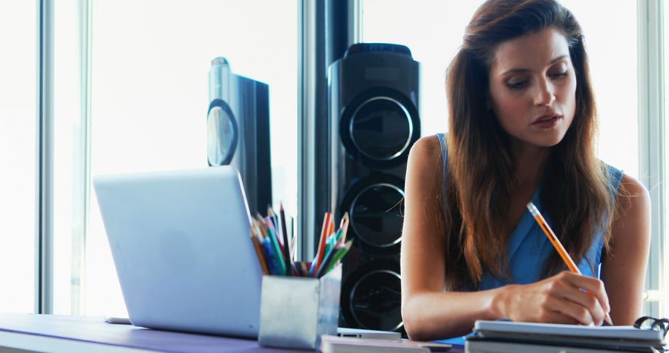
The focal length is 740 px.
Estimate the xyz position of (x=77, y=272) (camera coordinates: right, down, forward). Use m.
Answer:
(-0.87, 0.33, 2.55)

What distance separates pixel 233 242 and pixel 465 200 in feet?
2.40

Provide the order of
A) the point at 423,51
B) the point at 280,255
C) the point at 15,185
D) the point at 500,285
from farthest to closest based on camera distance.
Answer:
the point at 423,51 > the point at 15,185 > the point at 500,285 > the point at 280,255

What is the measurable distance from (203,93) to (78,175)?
2.22ft

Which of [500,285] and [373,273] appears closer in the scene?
[500,285]

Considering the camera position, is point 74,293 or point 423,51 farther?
point 423,51

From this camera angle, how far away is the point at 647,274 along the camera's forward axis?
2668 mm

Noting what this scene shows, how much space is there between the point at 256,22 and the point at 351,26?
0.45 metres

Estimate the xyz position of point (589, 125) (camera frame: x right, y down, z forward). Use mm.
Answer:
(557, -111, 1605)

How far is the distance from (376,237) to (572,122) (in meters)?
1.14

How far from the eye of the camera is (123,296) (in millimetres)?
1115

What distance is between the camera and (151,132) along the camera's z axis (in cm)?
283

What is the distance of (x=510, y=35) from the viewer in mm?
1527

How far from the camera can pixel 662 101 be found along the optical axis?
8.81 ft

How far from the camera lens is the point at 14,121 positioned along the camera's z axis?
241cm

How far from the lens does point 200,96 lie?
9.94 ft

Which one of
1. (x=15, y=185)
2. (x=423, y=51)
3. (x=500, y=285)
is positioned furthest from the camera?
(x=423, y=51)

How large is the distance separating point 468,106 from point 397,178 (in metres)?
1.01

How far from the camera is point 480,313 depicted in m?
1.12

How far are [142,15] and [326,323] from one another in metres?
2.17

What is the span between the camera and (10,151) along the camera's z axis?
2403mm

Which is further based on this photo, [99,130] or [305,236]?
[305,236]

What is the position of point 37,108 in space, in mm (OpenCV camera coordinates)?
(-971, -222, 2444)
